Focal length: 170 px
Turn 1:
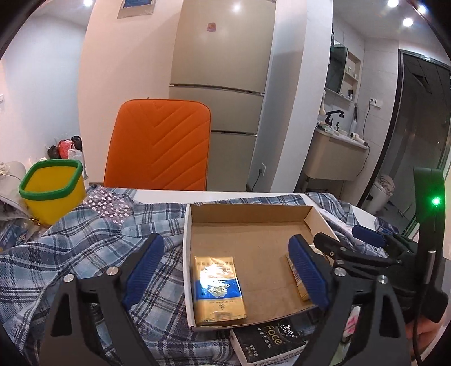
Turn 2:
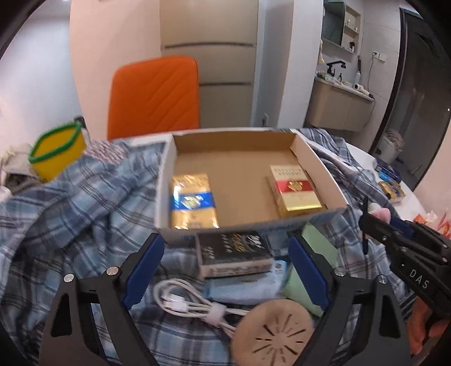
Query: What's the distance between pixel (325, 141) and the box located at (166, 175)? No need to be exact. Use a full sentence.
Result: The box located at (166, 175) lies at a distance from pixel (325, 141) of about 37 cm.
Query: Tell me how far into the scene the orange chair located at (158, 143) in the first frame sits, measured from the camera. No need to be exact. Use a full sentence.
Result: Looking through the camera, the orange chair located at (158, 143) in the first frame is about 50 cm away.
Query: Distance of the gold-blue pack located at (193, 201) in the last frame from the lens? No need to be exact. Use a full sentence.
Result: The camera sees the gold-blue pack located at (193, 201) in the last frame at a depth of 21 cm.
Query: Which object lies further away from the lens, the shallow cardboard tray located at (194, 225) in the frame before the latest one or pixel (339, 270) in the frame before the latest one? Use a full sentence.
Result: In terms of distance to the camera, between the shallow cardboard tray located at (194, 225) in the frame before the latest one and pixel (339, 270) in the frame before the latest one the larger belongs to the shallow cardboard tray located at (194, 225) in the frame before the latest one.
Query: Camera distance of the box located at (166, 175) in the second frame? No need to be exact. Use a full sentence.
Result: From the lens, the box located at (166, 175) in the second frame is about 23 cm away.
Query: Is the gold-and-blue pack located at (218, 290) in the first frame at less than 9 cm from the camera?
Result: No
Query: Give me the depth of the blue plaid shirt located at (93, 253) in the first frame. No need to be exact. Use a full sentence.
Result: The blue plaid shirt located at (93, 253) in the first frame appears at a camera distance of 16 cm.
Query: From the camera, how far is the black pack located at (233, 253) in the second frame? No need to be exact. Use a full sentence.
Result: The distance between the lens and the black pack located at (233, 253) in the second frame is 14 cm.
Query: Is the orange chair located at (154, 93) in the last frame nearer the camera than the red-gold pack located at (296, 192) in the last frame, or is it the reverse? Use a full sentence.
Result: The orange chair located at (154, 93) in the last frame and the red-gold pack located at (296, 192) in the last frame differ in depth, and the closer of them is the red-gold pack.
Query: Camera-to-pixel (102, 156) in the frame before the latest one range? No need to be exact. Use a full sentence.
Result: Pixel (102, 156) in the frame before the latest one appears at a camera distance of 131 cm.
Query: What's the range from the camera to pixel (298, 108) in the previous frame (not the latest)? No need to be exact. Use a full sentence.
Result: Pixel (298, 108) in the previous frame (not the latest) has a depth from the camera of 100 cm.
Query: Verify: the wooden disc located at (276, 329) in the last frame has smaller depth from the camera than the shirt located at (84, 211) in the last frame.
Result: Yes
